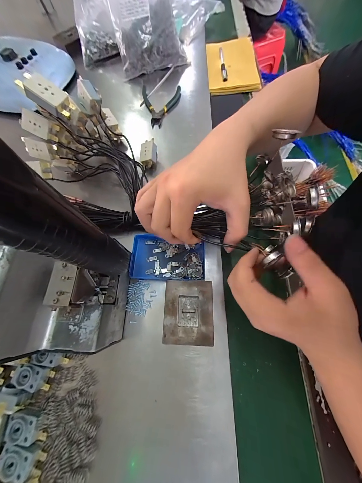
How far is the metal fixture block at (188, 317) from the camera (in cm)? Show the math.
Endpoints: (187, 281), (187, 345)
Physical size ≈ 8.9 cm
Size in the image = 345 - 281 = 64 px
Focal length ≈ 170 px
Distance from the camera = focal length * physical size / size in the image = 170 * 8.9 / 64 = 23.6 cm
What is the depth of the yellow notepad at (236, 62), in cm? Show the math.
Endpoints: (230, 40), (236, 93)
Physical size ≈ 14.4 cm
Size in the image = sqrt((236 - 230)^2 + (93 - 40)^2) = 53 px
Distance from the camera = focal length * physical size / size in the image = 170 * 14.4 / 53 = 46.2 cm
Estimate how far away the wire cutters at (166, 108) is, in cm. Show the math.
Endpoints: (180, 86), (152, 127)
Physical size ≈ 11.3 cm
Size in the image = sqrt((180 - 152)^2 + (127 - 86)^2) = 50 px
Distance from the camera = focal length * physical size / size in the image = 170 * 11.3 / 50 = 38.4 cm
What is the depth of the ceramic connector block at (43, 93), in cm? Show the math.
Endpoints: (15, 80), (71, 117)
Physical size ≈ 8.2 cm
Size in the image = sqrt((71 - 15)^2 + (117 - 80)^2) = 67 px
Distance from the camera = focal length * physical size / size in the image = 170 * 8.2 / 67 = 20.8 cm
